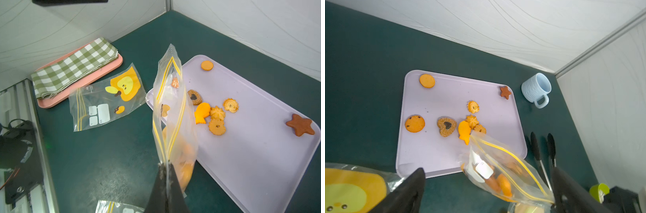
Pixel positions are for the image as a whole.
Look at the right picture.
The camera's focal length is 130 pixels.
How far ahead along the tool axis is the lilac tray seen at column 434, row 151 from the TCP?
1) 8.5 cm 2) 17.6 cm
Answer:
2) 17.6 cm
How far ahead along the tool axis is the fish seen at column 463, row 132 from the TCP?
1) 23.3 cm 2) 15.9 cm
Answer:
1) 23.3 cm
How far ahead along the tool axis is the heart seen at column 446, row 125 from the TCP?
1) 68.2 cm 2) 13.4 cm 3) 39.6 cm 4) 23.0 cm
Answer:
4) 23.0 cm
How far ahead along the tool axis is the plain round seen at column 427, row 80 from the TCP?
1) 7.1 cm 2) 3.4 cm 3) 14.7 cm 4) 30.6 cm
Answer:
4) 30.6 cm
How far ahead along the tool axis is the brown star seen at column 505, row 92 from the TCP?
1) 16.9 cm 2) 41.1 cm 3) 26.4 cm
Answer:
2) 41.1 cm
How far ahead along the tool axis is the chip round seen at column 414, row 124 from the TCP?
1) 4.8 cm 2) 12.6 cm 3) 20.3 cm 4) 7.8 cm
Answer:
3) 20.3 cm
